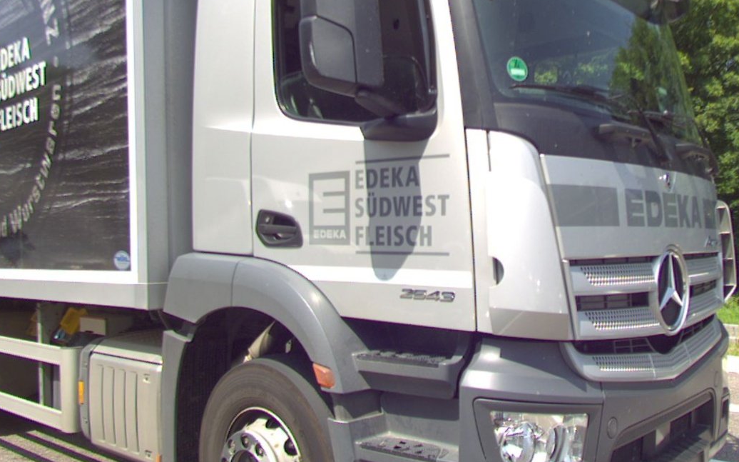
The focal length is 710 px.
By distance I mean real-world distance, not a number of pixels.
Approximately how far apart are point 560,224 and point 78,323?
433 centimetres

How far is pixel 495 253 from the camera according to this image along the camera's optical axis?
238cm

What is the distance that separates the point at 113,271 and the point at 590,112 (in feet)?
8.23

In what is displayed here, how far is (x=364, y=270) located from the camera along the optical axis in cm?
260

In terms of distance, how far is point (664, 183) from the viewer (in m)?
2.87

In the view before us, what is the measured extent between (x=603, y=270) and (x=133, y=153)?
2308 mm

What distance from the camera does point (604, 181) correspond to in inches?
98.2

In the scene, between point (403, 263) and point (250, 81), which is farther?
point (250, 81)

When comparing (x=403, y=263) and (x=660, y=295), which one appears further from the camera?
(x=660, y=295)

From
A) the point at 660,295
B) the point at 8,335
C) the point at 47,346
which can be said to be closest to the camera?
the point at 660,295

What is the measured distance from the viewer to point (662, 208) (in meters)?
2.77

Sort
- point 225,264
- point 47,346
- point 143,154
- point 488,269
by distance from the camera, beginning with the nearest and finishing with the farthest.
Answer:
point 488,269 → point 225,264 → point 143,154 → point 47,346

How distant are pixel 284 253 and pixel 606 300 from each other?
4.35ft

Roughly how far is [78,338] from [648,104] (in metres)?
4.18

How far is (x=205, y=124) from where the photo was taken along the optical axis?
3314 mm

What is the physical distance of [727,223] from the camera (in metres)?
3.52

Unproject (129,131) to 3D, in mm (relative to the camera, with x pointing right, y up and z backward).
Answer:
(-1158, 469, -3572)

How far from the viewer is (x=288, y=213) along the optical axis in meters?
3.05

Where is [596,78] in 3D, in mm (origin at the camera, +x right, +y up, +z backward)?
(842, 548, -2579)

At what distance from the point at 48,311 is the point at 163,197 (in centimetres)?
286

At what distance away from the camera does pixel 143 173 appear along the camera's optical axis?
3726 millimetres

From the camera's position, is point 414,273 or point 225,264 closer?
point 414,273

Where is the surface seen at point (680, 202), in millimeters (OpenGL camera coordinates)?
(1291, 116, -2858)
